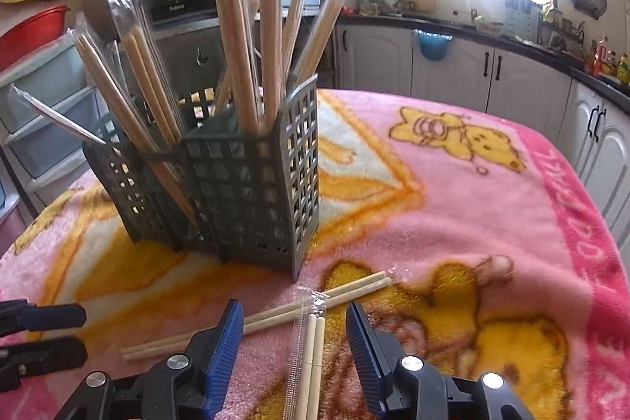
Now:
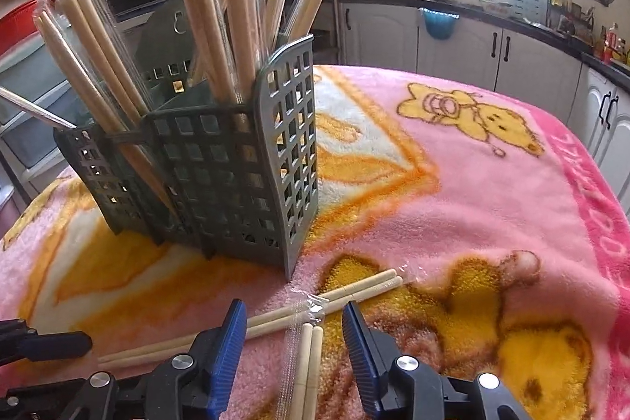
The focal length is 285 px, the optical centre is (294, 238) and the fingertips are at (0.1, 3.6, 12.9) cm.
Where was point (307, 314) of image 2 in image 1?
[312, 307]
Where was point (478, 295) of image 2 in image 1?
[457, 292]
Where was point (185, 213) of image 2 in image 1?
[207, 224]
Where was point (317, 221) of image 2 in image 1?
[318, 232]
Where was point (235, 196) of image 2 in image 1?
[252, 209]
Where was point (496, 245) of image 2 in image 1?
[474, 251]
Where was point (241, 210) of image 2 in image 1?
[257, 221]
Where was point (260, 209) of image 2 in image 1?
[272, 220]
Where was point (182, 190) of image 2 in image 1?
[206, 204]
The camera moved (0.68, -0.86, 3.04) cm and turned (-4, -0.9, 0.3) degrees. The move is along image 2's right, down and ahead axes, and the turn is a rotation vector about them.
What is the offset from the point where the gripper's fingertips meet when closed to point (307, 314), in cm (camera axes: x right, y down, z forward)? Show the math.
Match in image 1: (312, 307)
Lens distortion: small
With the camera's turn undone = (312, 307) rotated by (4, 0.9, -0.3) degrees = (317, 286)
Disparity in y = 286 − 314 = -28 px
Pixels from centre = 286 − 238 = 48 px
Depth = (focal length × move down − pixels from centre × move ahead) / disparity = (285 × (-0.86) − 48 × 3.04) / (-28) = (-245.1 − 145.92) / (-28) = -391.02 / (-28) = 14.0 cm
Right of the camera = (x − centre x) × depth / focal length = (307 − 294) × 14.0 / 285 = 0.6 cm
Down from the camera = (y − centre y) × depth / focal length = (314 − 238) × 14.0 / 285 = 3.7 cm
From the fingertips = (right, down, depth) − fingertips = (0.6, 3.7, 14.0) − (0.1, 3.6, 12.9) = (0.5, 0.1, 1.1) cm
Is that point where the fingertips would close? maybe
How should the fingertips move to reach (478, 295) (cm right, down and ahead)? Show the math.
Match in image 1: (457, 292)
Lens distortion: large, but it has little effect on this depth
With the camera's turn undone = (457, 292) rotated by (4, 0.9, -0.3) degrees = (461, 271)
Disparity in y = 271 − 295 = -24 px
Pixels from centre = 271 − 238 = 33 px
Depth = (focal length × move down − pixels from centre × move ahead) / disparity = (285 × (-0.86) − 33 × 3.04) / (-24) = (-245.1 − 100.32) / (-24) = -345.42 / (-24) = 14.4 cm
Right of the camera ≈ 11.1 cm
Down from the camera ≈ 3.4 cm
From the fingertips = (right, down, depth) − fingertips = (11.1, 3.4, 14.4) − (0.1, 3.6, 12.9) = (11.0, -0.2, 1.5) cm
Is that point where the fingertips would close? no
